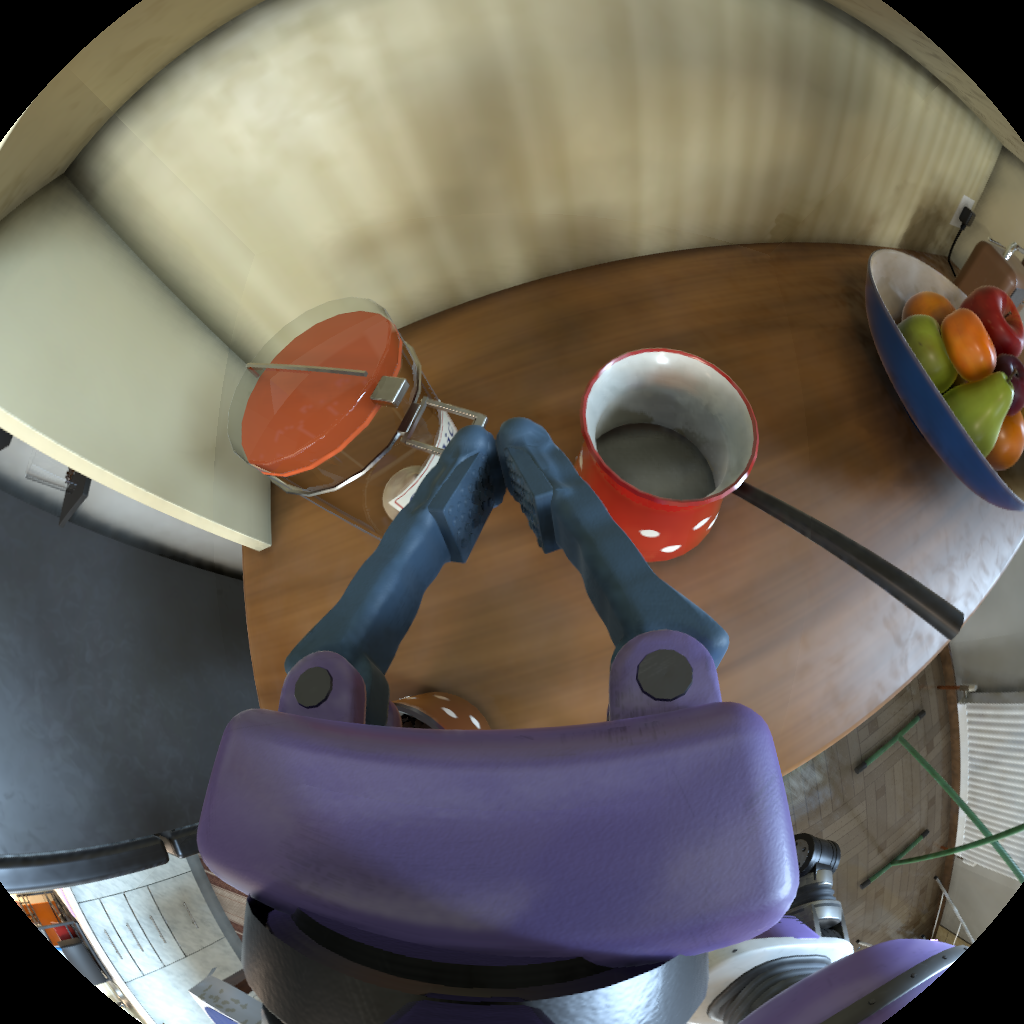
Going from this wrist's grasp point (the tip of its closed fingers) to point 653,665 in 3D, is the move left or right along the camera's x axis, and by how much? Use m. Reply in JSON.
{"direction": "right", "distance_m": 0.026}

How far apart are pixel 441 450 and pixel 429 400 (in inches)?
1.02

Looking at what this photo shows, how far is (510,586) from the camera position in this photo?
243 mm

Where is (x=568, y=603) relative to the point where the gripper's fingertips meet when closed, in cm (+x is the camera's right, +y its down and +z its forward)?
(3.9, 7.8, 9.9)

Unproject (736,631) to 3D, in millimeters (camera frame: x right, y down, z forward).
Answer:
(144, 76, 206)

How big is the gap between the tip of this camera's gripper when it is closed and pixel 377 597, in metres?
0.07

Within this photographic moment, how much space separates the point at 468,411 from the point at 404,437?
3.0 centimetres

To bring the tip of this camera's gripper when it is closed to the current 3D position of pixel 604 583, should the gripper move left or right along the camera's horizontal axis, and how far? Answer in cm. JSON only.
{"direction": "right", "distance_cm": 2.2}

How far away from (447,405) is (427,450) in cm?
2.3

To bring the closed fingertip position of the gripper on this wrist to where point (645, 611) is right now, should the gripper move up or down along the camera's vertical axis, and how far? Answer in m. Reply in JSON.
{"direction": "down", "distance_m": 0.039}

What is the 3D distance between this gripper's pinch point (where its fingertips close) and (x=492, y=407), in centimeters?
16.9

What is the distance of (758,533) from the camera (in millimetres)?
223

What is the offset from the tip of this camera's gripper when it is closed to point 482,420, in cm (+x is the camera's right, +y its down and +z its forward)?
(-0.9, -1.8, 2.4)

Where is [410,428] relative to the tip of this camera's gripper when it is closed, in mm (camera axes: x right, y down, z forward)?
(-40, -16, 23)

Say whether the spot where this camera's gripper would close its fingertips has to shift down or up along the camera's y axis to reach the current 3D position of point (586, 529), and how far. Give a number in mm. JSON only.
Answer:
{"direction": "down", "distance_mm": 24}

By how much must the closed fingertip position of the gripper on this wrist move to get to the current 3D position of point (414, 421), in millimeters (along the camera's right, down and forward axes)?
(-39, -19, 24)

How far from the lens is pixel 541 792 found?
0.112 ft

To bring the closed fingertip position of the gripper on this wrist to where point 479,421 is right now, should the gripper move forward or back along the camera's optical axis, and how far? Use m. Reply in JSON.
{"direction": "forward", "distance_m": 0.023}

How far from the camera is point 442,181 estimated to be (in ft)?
0.70

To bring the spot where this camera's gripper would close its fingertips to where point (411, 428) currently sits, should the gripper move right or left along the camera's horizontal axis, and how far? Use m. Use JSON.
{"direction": "left", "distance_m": 0.040}
